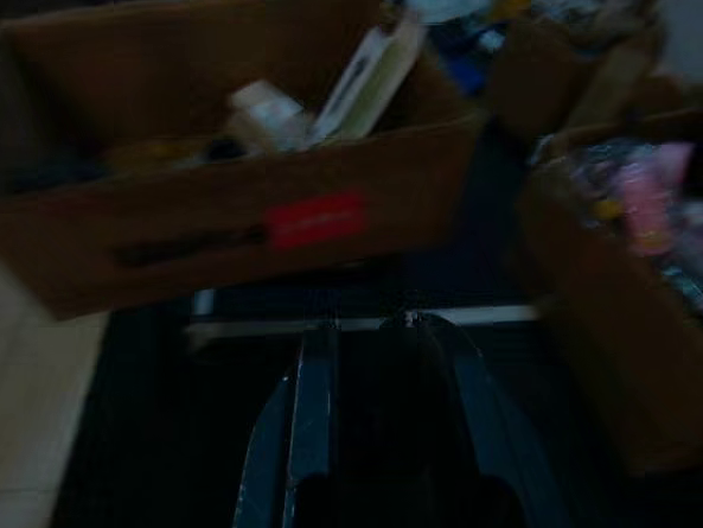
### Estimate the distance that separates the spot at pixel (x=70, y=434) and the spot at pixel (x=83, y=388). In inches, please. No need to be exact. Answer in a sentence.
The actual distance between the spot at pixel (x=70, y=434) and the spot at pixel (x=83, y=388) is close to 3 in.

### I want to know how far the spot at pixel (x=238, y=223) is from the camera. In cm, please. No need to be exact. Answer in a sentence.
From the viewpoint of this photo, the spot at pixel (x=238, y=223) is 45 cm away.

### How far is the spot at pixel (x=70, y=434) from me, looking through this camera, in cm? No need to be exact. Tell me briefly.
The spot at pixel (x=70, y=434) sits 81 cm from the camera.

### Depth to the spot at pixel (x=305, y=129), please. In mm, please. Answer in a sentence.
Relative to the camera, the spot at pixel (x=305, y=129) sits at a depth of 634 mm.

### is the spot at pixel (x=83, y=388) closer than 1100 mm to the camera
yes

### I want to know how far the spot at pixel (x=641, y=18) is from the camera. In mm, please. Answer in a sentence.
In this image, the depth of the spot at pixel (x=641, y=18) is roughly 1072 mm.

